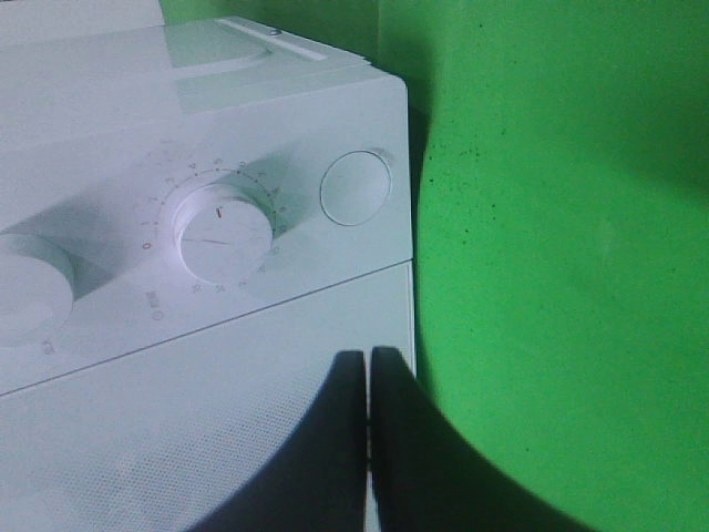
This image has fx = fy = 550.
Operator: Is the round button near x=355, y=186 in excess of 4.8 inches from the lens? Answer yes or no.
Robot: Yes.
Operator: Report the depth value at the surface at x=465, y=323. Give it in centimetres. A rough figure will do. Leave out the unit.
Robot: 27
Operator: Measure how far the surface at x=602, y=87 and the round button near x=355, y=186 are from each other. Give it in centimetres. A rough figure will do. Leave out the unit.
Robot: 11
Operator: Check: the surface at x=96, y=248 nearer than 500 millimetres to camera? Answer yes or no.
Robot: Yes.
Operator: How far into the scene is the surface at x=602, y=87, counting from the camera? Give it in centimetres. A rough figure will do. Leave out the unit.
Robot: 17
